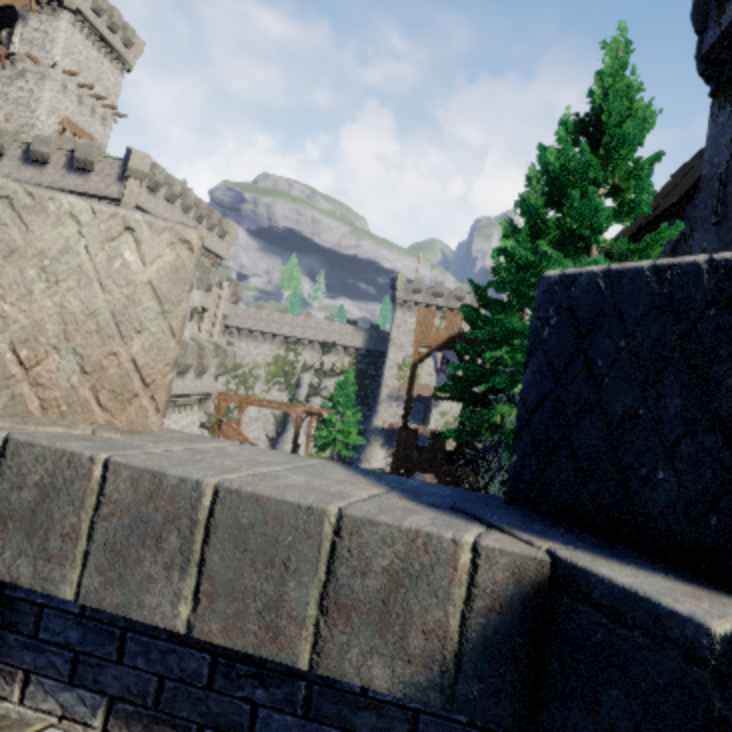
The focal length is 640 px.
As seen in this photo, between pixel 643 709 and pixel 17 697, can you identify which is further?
pixel 17 697

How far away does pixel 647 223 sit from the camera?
1017 inches

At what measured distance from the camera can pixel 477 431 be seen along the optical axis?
782 inches

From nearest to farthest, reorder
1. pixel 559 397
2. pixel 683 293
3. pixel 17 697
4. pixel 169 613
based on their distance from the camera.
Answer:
pixel 683 293 → pixel 169 613 → pixel 559 397 → pixel 17 697

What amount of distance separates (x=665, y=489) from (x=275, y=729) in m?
1.58

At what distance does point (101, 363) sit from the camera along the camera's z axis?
3.11 meters

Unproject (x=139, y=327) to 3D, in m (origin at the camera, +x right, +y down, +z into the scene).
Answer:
(-1.03, -0.20, 3.16)

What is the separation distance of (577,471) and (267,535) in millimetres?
1107

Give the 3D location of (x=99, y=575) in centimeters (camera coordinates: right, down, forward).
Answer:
(-89, 70, 241)

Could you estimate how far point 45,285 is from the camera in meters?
3.00

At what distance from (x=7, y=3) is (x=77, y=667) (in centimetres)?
6383

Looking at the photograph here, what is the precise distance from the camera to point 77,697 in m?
2.66

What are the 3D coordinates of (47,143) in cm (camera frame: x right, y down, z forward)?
(-2112, -1531, 4564)

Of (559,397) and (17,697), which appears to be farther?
(17,697)

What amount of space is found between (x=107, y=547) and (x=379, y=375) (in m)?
76.7

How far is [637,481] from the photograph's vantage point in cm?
205

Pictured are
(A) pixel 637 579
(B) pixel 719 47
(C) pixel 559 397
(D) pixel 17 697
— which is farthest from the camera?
(B) pixel 719 47

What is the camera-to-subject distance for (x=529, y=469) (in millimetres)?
2560

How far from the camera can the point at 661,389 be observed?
2.01 m

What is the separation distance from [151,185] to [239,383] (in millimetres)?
36800

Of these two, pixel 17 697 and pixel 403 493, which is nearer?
pixel 403 493

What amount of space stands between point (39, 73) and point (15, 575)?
2383 inches

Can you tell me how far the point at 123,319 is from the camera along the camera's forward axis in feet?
10.3
